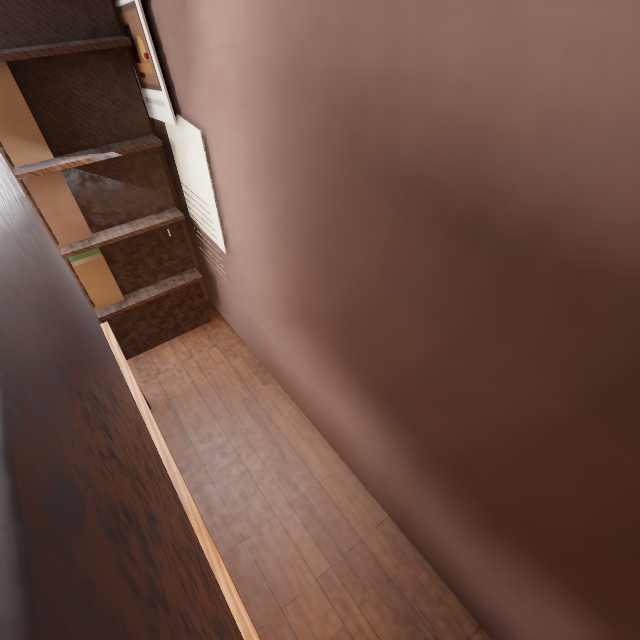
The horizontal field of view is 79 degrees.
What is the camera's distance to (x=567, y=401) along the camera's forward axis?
0.858 meters

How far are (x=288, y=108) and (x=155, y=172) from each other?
1534 millimetres

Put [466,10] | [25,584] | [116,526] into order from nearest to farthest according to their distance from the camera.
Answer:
1. [25,584]
2. [116,526]
3. [466,10]

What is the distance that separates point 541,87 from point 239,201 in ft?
4.959

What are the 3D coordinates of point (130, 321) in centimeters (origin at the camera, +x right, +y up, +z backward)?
(-142.3, -1.1, -288.3)

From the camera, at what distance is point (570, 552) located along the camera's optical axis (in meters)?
1.062

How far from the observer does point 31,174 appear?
1.950 metres

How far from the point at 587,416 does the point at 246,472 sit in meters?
1.956

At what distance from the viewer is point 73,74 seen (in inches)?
76.67

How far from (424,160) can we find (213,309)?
285.1cm

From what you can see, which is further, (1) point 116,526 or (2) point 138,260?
(2) point 138,260

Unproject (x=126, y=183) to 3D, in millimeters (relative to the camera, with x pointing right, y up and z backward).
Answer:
(-1190, 840, -2362)

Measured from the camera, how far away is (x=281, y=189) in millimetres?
1513

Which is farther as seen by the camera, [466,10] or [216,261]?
[216,261]

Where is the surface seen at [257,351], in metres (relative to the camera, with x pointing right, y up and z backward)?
(-0.475, -0.240, -2.920)

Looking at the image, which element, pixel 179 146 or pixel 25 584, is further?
pixel 179 146

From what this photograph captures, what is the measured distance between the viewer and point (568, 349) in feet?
2.629

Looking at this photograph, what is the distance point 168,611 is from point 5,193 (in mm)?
922

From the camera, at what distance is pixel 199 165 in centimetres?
210.2

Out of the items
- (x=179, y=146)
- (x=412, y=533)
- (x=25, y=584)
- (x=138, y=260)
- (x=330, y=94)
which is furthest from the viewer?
(x=138, y=260)

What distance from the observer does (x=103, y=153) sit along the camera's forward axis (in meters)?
2.093

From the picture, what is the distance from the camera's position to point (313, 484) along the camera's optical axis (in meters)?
2.266

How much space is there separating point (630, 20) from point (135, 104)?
2354mm
